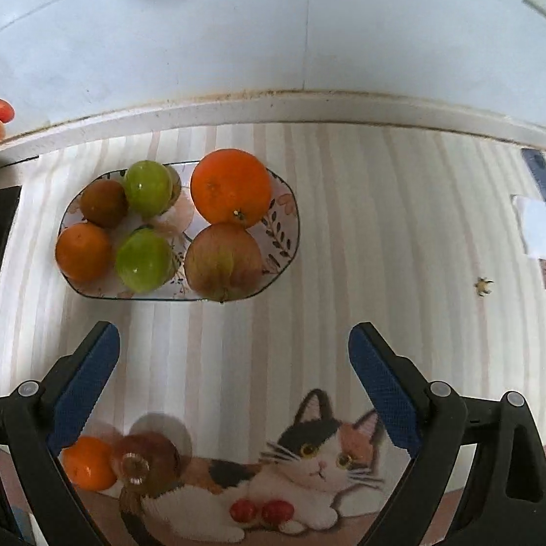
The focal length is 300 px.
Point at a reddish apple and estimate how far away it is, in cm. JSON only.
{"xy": [223, 262], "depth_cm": 23.5}
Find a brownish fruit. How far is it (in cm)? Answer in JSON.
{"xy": [145, 456], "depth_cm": 20.4}
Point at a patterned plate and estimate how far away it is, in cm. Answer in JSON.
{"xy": [287, 222], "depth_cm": 30.4}
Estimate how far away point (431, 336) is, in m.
0.260
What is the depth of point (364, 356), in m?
0.095
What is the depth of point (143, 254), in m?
0.271
